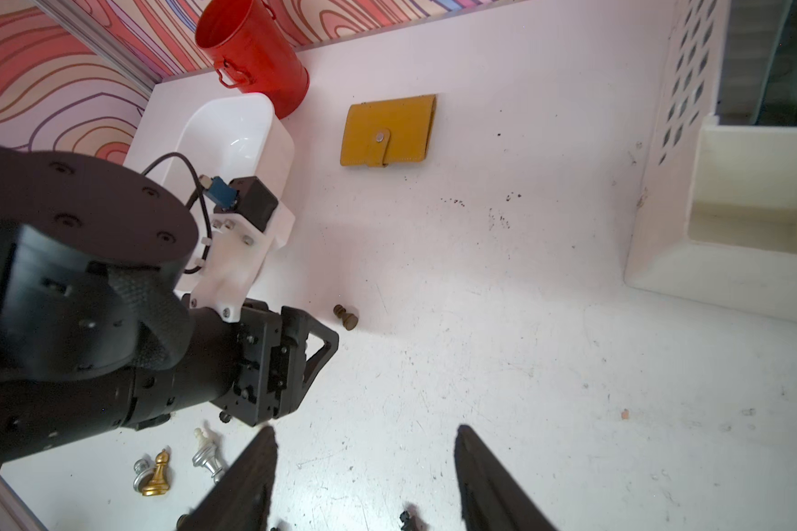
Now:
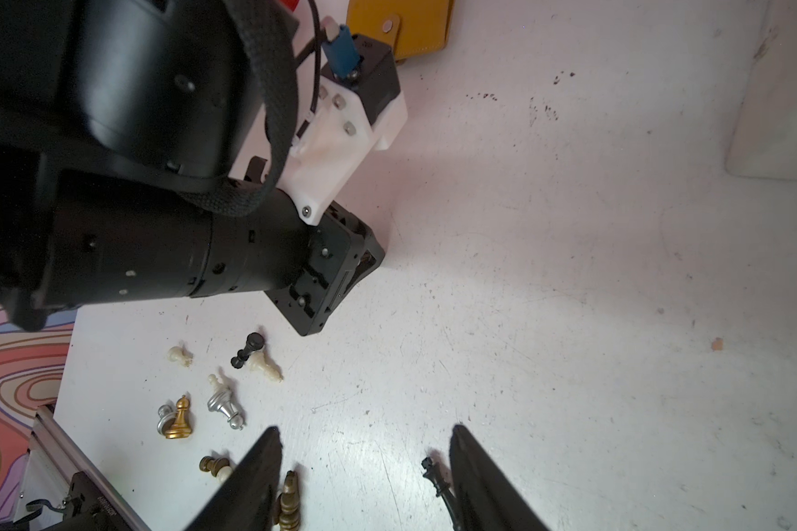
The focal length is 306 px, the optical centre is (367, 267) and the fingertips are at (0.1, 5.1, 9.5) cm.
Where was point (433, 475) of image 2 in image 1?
[410, 528]
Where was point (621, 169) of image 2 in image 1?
[555, 272]
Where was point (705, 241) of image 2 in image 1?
[613, 333]
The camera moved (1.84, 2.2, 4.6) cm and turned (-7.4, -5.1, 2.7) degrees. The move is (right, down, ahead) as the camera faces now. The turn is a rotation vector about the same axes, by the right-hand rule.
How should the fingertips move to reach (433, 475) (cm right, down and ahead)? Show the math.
Same point in image 1: (410, 528)
Lens distortion: small
Corrected for the turn = (410, 528) rotated by (7.4, 5.1, -2.7) degrees = (443, 467)
Shift in x = 443 - 433 = 10 px
Pixels from centre = 443 - 367 = 76 px
Depth = (focal length * move right - pixels from centre * move ahead) / shift = (306 * 1.84 - 76 * 4.6) / 10 = (563.04 - 349.6) / 10 = 213.44 / 10 = 21.3 cm
Right of the camera: about 4.7 cm
Down from the camera: about 13.5 cm
From the fingertips = (right, down, depth) - fingertips = (4.7, 13.5, 21.3) - (0.1, 5.1, 9.5) = (4.6, 8.4, 11.8) cm
If I closed now, would that point be between the fingertips? no
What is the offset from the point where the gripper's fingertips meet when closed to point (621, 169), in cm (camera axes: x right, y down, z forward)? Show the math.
Same point in image 1: (555, 272)
Lens distortion: small, but non-square pixels can throw off triangulation
Depth: about 19.5 cm
Right of the camera: about 16.3 cm
Down from the camera: about -5.9 cm
From the fingertips = (right, down, depth) - fingertips = (16.3, -5.9, 19.5) - (0.1, 5.1, 9.5) = (16.2, -11.0, 10.0) cm
If I closed now, would that point be between the fingertips? no
